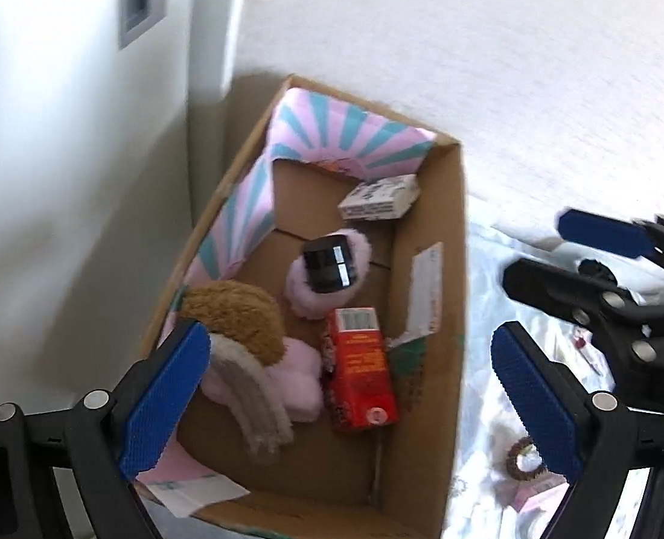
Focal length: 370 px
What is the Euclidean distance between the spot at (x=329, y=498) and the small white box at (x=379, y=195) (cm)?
roughly 26.6 cm

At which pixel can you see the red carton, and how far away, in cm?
(x=360, y=375), 25.7 cm

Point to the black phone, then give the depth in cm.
no black phone visible

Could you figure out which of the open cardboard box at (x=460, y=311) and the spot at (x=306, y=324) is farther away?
the spot at (x=306, y=324)

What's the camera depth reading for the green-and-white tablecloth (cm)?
not in view

